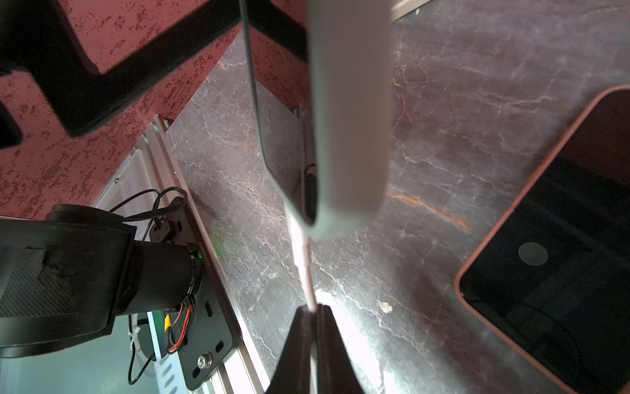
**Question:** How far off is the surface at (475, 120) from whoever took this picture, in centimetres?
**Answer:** 16.5 cm

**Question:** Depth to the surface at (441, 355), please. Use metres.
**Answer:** 0.138 m

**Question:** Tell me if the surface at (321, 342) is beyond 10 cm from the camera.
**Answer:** no

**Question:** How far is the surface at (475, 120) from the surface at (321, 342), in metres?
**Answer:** 0.179 m

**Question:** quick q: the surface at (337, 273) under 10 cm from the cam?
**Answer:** no

